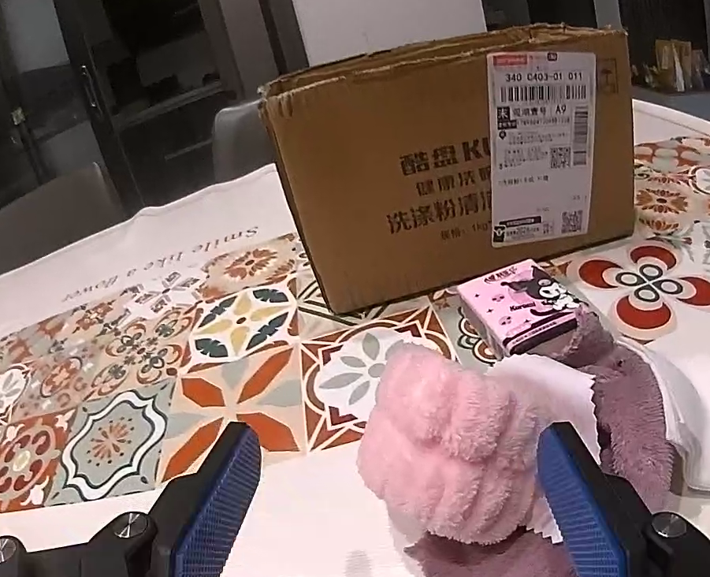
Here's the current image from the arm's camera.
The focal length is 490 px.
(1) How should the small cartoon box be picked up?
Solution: Grip it gently by its opposite sides so the thin packaging isn't crushed.
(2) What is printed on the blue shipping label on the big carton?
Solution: The shipping label is white, not blue, and it has barcodes, QR codes, numbers and Chinese text.
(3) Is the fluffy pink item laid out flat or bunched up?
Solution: It is bunched up into a puffy bundle.
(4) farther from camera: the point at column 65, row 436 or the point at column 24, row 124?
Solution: The point at column 24, row 124.
